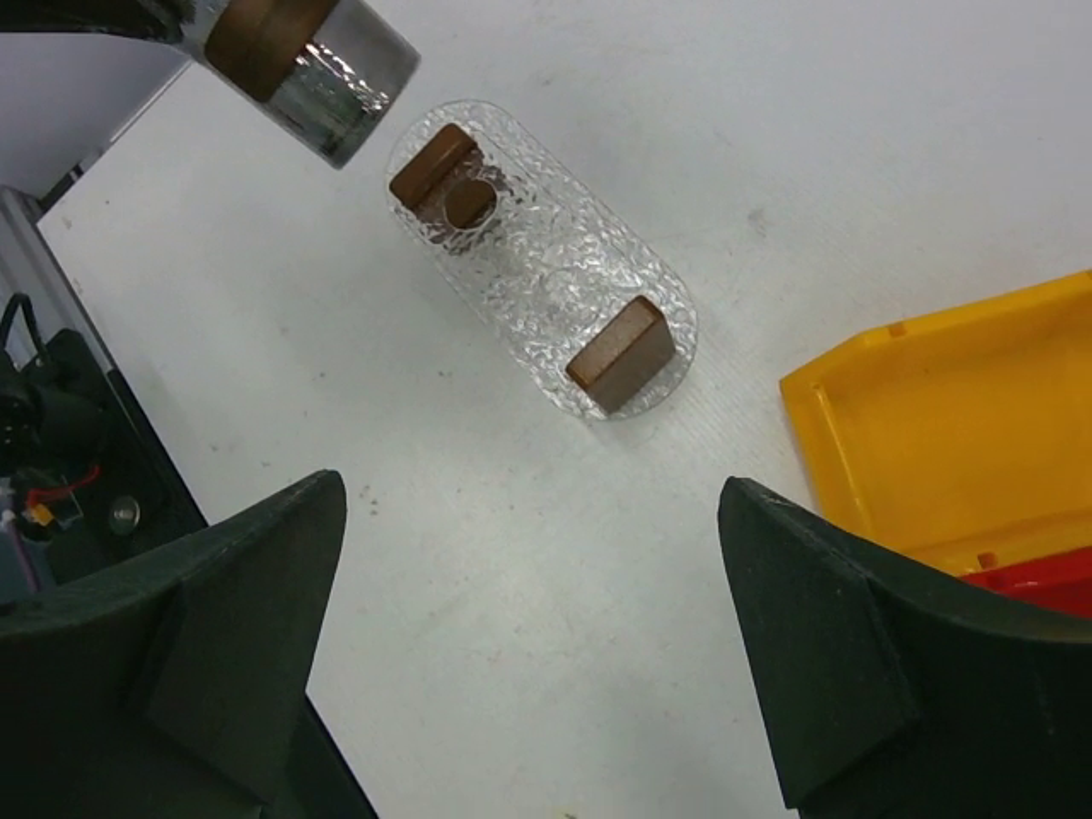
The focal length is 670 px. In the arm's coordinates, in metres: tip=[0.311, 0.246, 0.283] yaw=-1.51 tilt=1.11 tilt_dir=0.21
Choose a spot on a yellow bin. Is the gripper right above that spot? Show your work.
Yellow bin: pixel (942, 425)
Going straight down, the gripper lands at: (659, 536)
Gap right in the picture ≈ 0.163 m
Gap up in the picture ≈ 0.061 m
Picture right, in the arm's axes = (cos(yaw), sin(yaw)) = (cos(-1.51), sin(-1.51)) = (0.061, -0.998)
Picture up, in the arm's axes = (-sin(yaw), cos(yaw)) = (0.998, 0.061)
Move = gap right * picture right + gap up * picture up = 0.163 * (0.061, -0.998) + 0.061 * (0.998, 0.061) = (0.071, -0.159) m
Goal = tip + move = (0.311, 0.246) + (0.071, -0.159) = (0.382, 0.087) m
Length of the move = sqrt(0.071^2 + (-0.159)^2) = 0.174 m
Lined up (within 0.02 m)? 0.174 >= 0.02, so no
